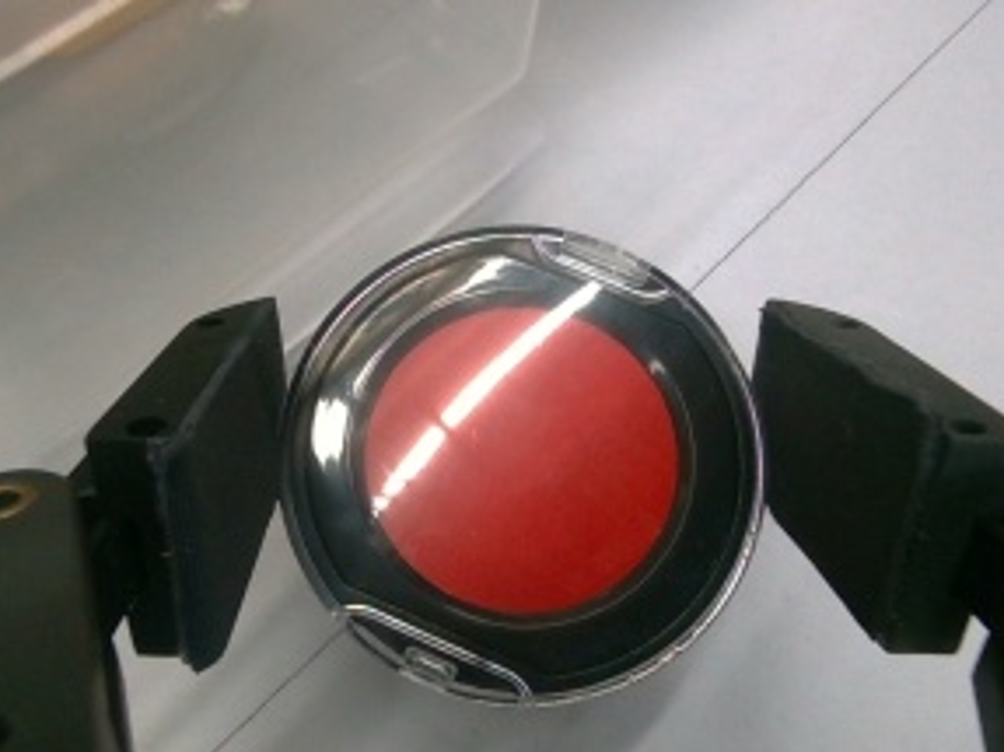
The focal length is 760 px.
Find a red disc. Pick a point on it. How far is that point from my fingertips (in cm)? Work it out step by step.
Where the fingertips would meet: pixel (502, 387), depth ≈ 10.8 cm
Red disc: pixel (522, 452), depth ≈ 9.0 cm
Forward = object depth − fingertip depth = 9.0 − 10.8 = -1.8 cm
Right of the fingertips ≈ 0.2 cm
Down from the fingertips ≈ 0.9 cm
Total distance = √(forward² + right² + down²) = √((-1.8)² + 0.2² + 0.9²) = 2.0 cm
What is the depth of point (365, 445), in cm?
9.1
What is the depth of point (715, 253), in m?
0.156
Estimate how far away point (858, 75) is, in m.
0.173
